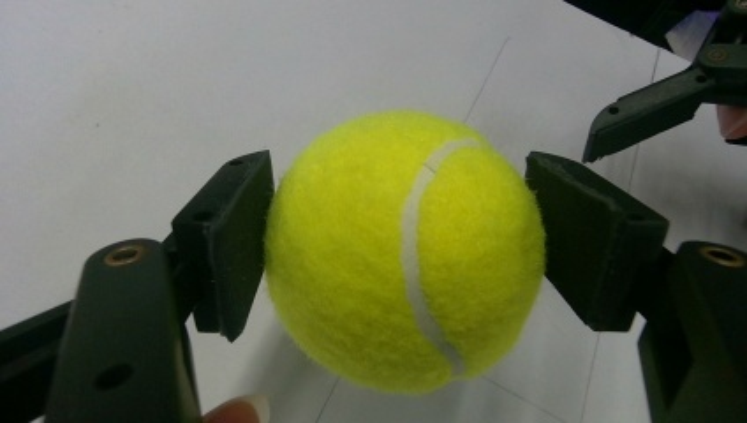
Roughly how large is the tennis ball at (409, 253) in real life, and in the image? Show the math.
Actual size ≈ 5.4 cm
Opposite edges: (271, 207), (535, 295)
Size in pixels = √((535 − 271)² + (295 − 207)²) = 278 px
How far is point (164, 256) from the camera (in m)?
0.073
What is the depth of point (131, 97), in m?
0.169
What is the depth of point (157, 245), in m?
0.075
